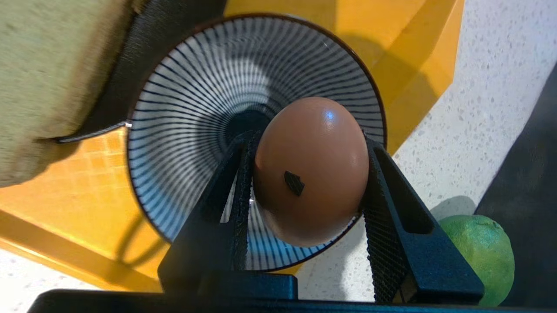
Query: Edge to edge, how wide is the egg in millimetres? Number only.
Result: 39
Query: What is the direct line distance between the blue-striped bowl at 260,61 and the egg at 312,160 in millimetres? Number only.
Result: 70
